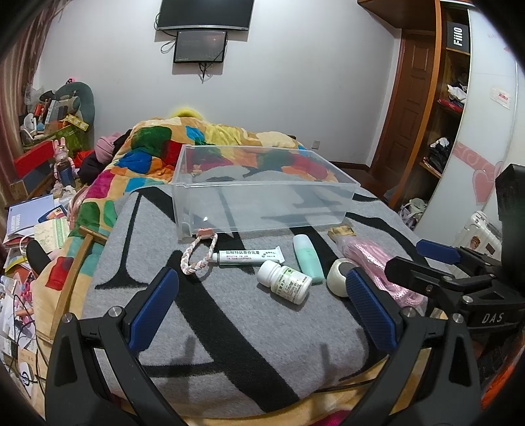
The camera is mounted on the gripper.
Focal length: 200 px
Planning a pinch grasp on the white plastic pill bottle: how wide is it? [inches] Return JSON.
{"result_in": 1.1}
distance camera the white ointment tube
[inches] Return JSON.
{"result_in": 8.2}
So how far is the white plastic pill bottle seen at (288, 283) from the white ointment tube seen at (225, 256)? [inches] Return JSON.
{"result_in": 2.9}
